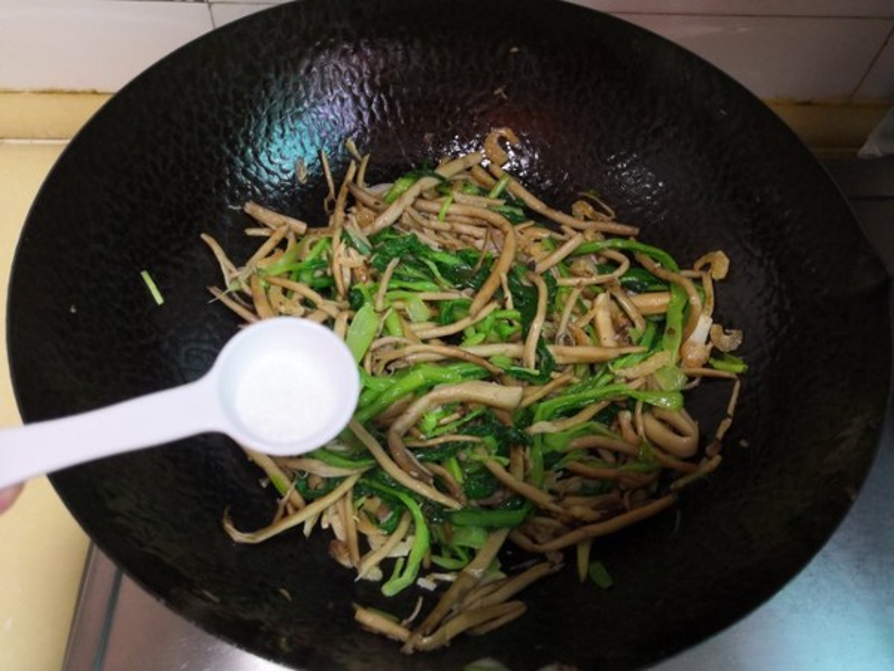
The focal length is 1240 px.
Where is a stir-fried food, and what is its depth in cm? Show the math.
Location: (486, 380)
Edge pixels: (330, 175), (607, 582)
Size in the image = √((607 - 330)² + (582 - 175)²) = 492 px
True size ≈ 19.0 cm
Distance from the camera = focal length · true size / size in the image = 1240 · 19.0 / 492 = 47.9 cm
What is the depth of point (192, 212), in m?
0.485
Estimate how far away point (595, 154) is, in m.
0.523
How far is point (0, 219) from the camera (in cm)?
57.4
